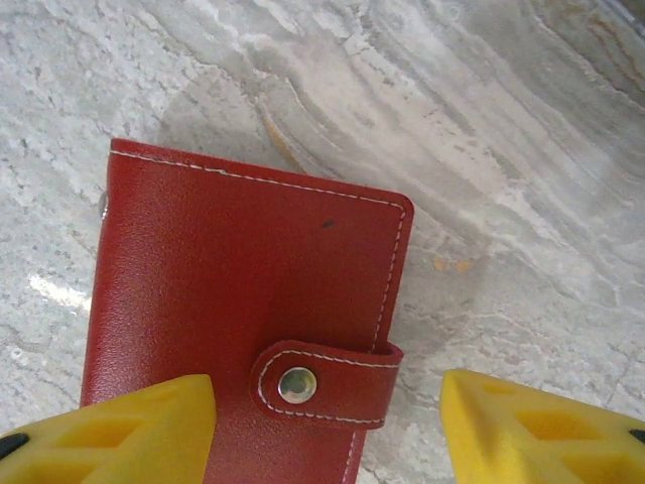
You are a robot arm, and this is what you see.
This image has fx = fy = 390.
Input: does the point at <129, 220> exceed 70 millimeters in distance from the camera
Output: Yep.
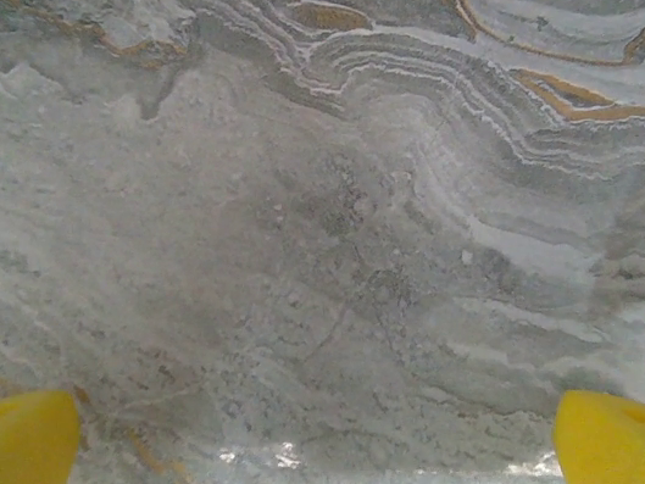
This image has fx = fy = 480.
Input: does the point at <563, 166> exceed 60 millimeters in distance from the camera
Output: Yep.
